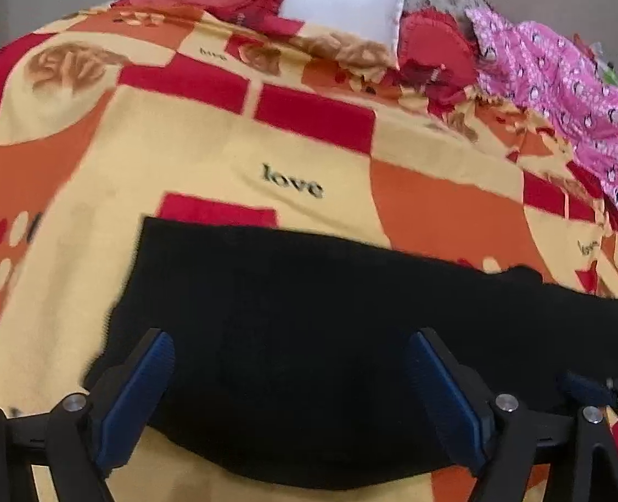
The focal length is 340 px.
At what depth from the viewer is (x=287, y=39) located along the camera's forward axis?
64.3cm

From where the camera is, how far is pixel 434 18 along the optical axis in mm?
764

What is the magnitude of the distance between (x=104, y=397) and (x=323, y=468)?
0.10 meters

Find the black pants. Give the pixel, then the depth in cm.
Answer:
[308, 348], 15.9 cm

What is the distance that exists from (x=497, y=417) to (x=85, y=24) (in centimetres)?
79.7

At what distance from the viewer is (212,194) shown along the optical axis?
0.25m

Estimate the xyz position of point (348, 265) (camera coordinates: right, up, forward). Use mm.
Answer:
(23, -8, 198)

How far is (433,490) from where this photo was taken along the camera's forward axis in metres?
0.15

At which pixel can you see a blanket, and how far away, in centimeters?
(197, 145), 26.7 centimeters

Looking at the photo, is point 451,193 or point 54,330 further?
point 451,193

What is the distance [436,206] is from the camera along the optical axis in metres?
0.33

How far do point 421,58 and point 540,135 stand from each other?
0.43 meters

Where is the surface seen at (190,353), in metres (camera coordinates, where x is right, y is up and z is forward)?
(-0.053, -0.047, 0.141)

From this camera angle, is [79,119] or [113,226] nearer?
[113,226]

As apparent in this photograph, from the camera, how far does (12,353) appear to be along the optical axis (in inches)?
4.70

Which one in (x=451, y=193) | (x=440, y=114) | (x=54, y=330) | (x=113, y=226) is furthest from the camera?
(x=440, y=114)

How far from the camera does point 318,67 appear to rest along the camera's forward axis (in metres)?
0.70

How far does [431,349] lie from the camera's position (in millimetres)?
100

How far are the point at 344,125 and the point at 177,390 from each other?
0.913 ft
